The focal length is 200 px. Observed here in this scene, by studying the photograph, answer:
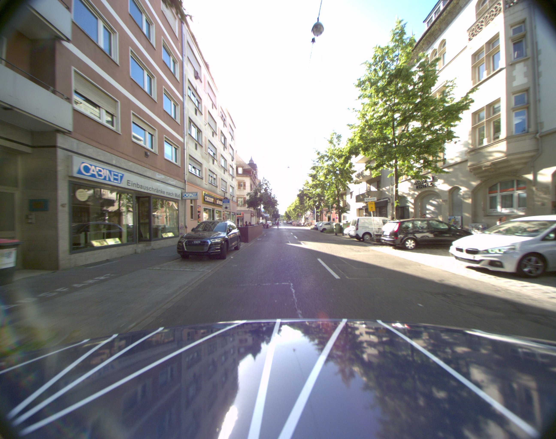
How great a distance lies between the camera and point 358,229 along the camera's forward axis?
45.9 ft

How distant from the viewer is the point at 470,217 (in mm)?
12836

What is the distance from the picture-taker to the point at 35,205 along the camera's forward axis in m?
5.75

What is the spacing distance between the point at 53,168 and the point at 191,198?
7358 millimetres

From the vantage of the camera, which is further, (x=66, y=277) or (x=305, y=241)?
(x=305, y=241)

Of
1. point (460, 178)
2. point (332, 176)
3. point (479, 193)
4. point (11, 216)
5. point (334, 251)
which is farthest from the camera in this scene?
point (332, 176)

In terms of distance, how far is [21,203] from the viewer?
5.76m

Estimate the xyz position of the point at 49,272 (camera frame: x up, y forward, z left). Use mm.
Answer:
(-1507, 5789, 6820)

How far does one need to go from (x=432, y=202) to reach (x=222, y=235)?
690 inches

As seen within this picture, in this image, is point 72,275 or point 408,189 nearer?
point 72,275

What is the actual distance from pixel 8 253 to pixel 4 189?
2.52 meters

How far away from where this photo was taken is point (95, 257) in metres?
7.06

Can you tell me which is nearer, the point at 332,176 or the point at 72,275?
the point at 72,275

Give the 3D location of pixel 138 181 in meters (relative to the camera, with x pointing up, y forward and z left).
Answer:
(1.85, 9.00, 6.47)

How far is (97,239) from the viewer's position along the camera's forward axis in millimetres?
9959

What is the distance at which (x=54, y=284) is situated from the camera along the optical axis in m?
5.14

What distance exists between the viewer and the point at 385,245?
10.7 m

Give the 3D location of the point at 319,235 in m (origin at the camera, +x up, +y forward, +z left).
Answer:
(-1.63, 22.98, -4.77)

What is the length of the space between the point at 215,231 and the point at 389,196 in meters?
20.0

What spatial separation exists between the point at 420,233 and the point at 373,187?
18.1 metres

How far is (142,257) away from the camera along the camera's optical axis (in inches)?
350

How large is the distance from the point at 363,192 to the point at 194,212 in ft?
78.2

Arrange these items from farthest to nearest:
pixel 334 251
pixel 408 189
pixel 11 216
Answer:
pixel 408 189 > pixel 334 251 > pixel 11 216
